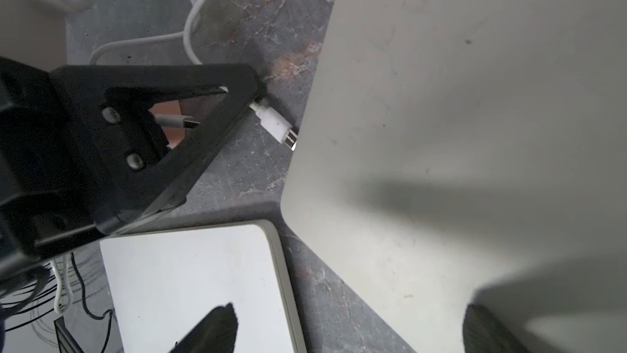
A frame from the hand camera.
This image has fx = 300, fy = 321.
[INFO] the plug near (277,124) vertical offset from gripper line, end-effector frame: 0.029 m up.
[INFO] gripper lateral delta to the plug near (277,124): 0.040 m left.
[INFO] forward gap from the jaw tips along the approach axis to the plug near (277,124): 0.082 m.
